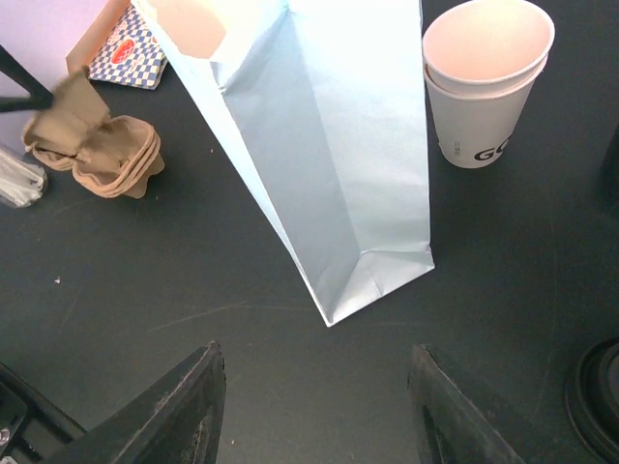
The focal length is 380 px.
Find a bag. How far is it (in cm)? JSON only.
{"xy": [306, 87], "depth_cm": 16.5}
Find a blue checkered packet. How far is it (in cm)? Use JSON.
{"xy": [132, 60], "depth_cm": 61.5}
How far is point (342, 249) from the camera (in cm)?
27.7
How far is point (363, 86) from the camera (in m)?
0.16
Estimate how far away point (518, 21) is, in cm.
28.4
